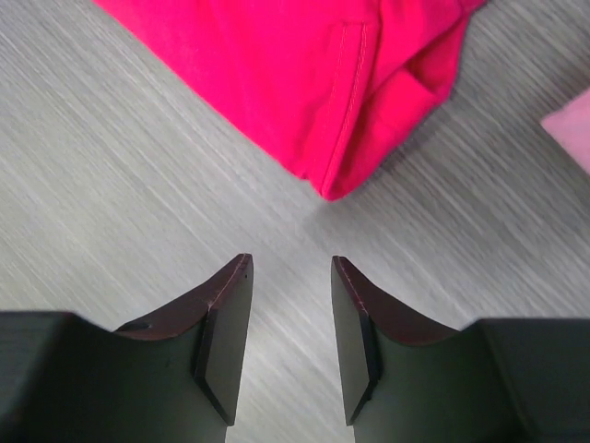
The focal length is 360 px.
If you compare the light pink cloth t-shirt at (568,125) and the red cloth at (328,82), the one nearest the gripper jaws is the red cloth.
